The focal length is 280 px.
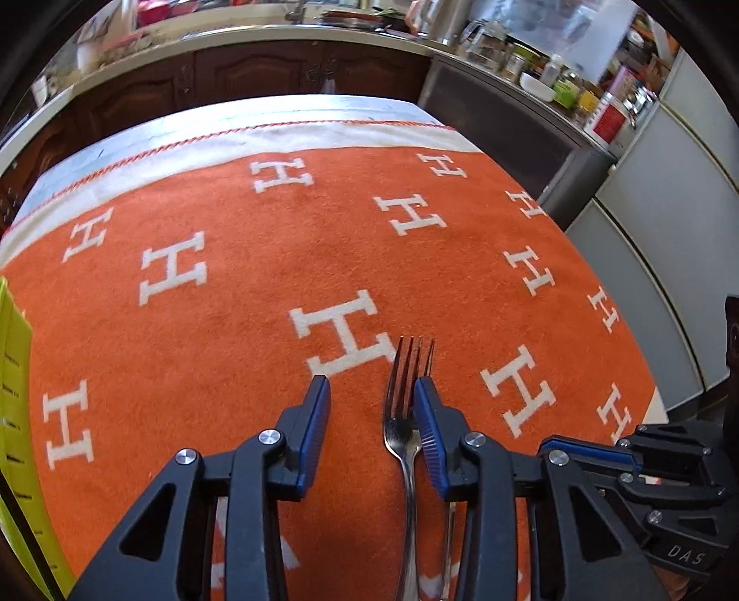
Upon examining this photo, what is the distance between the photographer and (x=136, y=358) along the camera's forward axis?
0.357ft

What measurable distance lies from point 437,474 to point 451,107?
37.81 inches

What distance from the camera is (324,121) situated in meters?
0.271

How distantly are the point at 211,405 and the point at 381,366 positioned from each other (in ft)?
0.276

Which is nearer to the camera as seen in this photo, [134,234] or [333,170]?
[134,234]

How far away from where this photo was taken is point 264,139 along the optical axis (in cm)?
22.8

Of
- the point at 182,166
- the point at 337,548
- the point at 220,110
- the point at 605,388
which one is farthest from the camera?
the point at 220,110

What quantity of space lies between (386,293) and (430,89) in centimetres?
94.8

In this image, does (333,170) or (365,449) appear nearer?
(365,449)

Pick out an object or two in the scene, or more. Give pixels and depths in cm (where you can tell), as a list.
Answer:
- metal fork (407,402)
- orange cloth (231,352): 12.5 cm

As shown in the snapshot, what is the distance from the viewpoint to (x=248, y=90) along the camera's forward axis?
0.546 m

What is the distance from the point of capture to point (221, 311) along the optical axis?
13.4 cm

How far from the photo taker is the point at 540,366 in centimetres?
16.2

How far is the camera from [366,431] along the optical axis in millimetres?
122

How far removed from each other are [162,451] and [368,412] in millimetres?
100

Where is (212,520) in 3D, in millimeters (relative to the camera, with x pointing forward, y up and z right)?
(59, -62, -47)

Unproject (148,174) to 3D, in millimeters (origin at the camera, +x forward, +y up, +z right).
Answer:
(176, 126, -198)

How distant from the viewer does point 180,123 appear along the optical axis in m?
0.240
